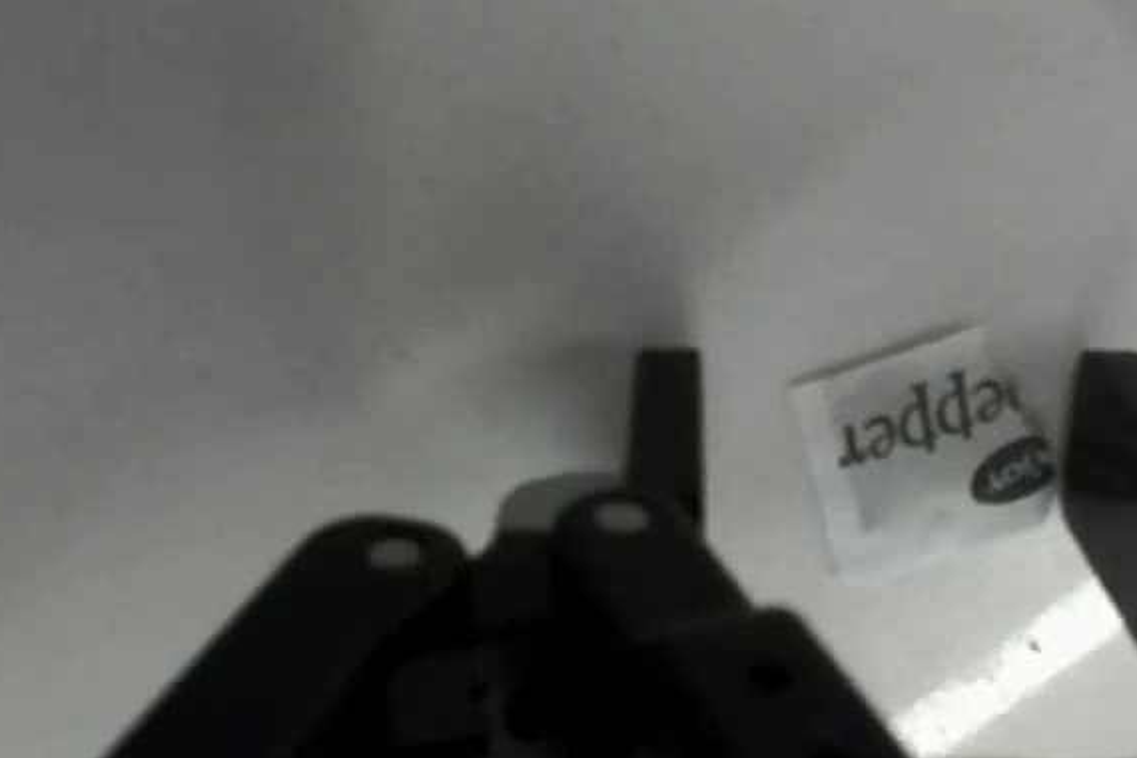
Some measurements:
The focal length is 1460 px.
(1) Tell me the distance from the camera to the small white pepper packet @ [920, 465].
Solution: about 17.1 cm
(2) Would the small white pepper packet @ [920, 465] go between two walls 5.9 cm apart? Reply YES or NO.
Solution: YES
